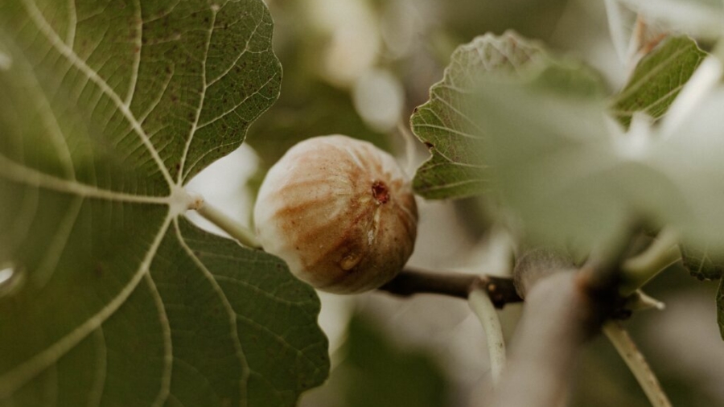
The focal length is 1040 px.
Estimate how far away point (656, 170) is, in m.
0.197
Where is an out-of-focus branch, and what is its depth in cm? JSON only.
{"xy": [453, 285], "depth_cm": 30.4}
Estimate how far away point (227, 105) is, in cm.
28.4
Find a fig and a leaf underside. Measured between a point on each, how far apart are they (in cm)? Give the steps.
Fig: at (338, 214), depth ≈ 28.2 cm
Leaf underside: at (454, 113), depth ≈ 27.1 cm
Offset across the image ≈ 4.0 cm
Depth offset = 28.2 - 27.1 = 1.1 cm
Straight-line distance = √(offset across the image² + depth offset²) = √(4.0² + 1.1²) = 4.1 cm
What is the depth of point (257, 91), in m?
0.285
